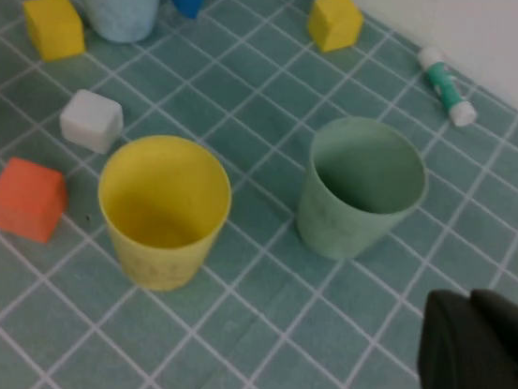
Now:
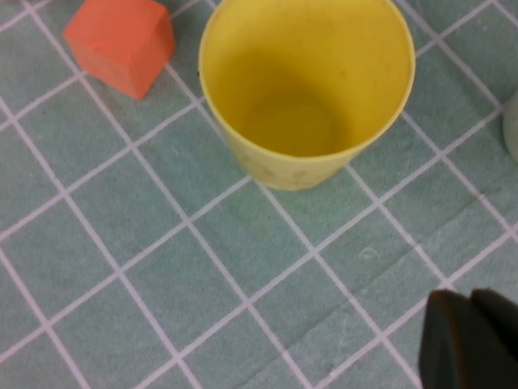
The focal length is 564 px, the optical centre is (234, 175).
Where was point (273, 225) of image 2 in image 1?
[160, 318]
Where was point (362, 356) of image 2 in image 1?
out of view
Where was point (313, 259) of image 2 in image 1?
[192, 337]
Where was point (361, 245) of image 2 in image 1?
[223, 319]
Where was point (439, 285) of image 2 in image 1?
[280, 339]
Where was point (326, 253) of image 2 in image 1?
[201, 331]
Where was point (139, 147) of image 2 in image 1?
[49, 278]
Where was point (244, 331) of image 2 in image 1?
out of view
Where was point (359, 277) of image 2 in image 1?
[225, 342]
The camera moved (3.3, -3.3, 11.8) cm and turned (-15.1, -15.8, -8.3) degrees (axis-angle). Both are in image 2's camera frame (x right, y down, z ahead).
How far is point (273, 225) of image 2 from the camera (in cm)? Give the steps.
In image 1: (160, 318)
Lens distortion: small
Without the rotation = (160, 318) rotated by (15.1, 15.8, 8.3) degrees = (308, 165)
Shift in y = 165 - 225 = -60 px
Pixels from centre = 165 - 175 = -10 px
Depth = (focal length * move down - pixels from centre * move ahead) / shift = (564 * (-3.3) - (-10) * 11.8) / (-60) = (-1861.2 - (-118)) / (-60) = -1743.2 / (-60) = 29.1 cm
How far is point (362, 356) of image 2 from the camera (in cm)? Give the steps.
In image 1: out of view, so can't triangulate
Depth: about 25.6 cm
